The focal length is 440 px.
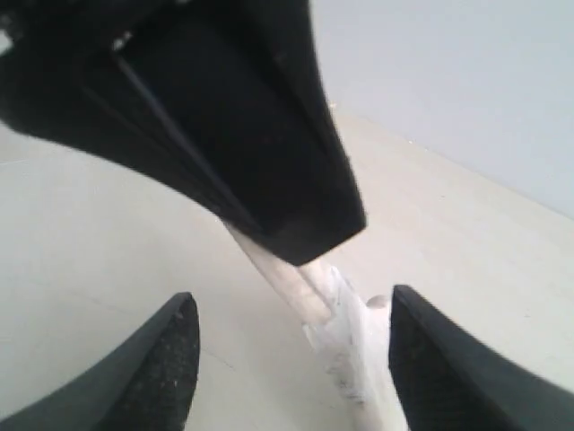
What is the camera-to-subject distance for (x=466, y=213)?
1.356 feet

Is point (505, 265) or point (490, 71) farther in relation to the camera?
point (490, 71)

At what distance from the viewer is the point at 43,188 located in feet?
1.57

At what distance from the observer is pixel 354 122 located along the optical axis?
630 millimetres

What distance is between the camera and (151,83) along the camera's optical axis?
87mm

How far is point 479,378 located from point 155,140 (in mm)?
75

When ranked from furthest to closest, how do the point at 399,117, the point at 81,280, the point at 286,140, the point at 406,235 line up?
the point at 399,117, the point at 406,235, the point at 81,280, the point at 286,140

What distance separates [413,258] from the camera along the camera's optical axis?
35.6 centimetres

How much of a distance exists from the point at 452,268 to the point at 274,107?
0.29m

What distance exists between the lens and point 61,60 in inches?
3.35

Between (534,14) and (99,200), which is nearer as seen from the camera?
(534,14)

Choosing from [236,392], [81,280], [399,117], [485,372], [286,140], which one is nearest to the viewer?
[485,372]

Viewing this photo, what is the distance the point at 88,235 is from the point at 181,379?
0.35 m

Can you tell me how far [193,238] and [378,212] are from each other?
0.17m

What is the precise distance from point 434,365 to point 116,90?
8.0 centimetres

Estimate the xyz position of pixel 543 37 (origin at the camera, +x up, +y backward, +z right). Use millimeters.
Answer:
(135, -375, 216)

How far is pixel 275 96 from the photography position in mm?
91

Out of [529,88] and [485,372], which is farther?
[529,88]

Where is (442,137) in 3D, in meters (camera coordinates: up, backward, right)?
(0.070, -0.513, 0.181)

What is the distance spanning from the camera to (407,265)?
1.143 ft

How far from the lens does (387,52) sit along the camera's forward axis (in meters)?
0.56

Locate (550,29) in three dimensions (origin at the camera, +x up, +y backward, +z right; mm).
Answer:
(139, -367, 218)

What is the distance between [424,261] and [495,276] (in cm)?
5.1
